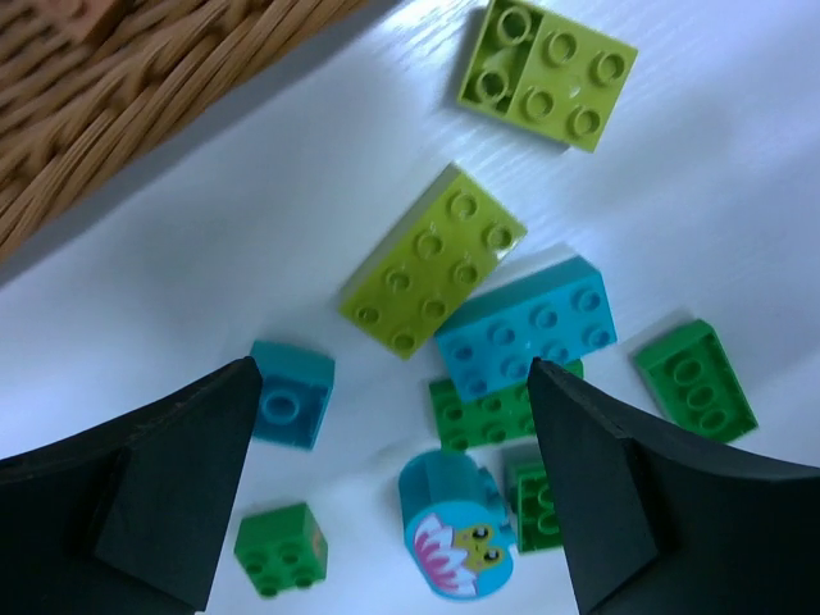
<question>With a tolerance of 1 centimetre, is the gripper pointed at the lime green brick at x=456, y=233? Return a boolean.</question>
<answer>False</answer>
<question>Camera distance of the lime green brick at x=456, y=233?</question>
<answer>16 centimetres</answer>
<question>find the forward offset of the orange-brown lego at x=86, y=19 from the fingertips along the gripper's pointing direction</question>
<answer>6 centimetres</answer>
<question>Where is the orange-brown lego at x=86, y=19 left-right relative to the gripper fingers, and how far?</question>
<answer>8 centimetres left</answer>
